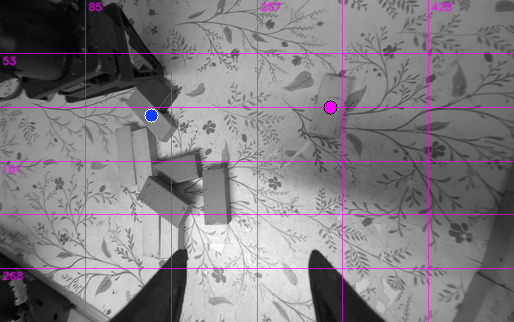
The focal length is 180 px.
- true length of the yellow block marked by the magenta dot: 6.2 cm
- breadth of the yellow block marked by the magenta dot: 3.0 cm
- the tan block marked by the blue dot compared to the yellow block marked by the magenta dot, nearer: The yellow block
